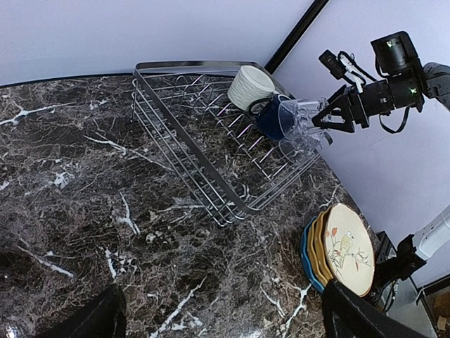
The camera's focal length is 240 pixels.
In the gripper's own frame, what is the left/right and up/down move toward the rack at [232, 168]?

Move the gripper 2.2 centimeters right and 11.0 centimeters down.

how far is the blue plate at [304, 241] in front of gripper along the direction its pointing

28.2 centimeters or so.

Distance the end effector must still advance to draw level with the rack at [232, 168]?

38.9 centimeters or so.

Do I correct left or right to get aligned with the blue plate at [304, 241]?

Confirmed: right.

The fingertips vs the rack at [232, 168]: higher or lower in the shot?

The fingertips are lower in the shot.

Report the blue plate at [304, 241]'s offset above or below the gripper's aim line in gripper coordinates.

It's 21.7 centimeters down.

